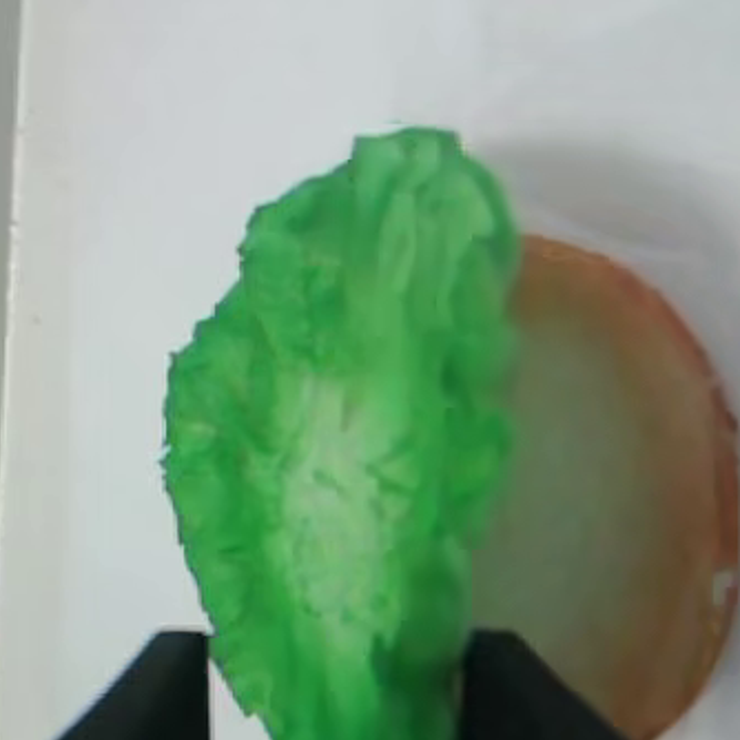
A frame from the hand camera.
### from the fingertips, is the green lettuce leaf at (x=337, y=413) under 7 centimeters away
yes

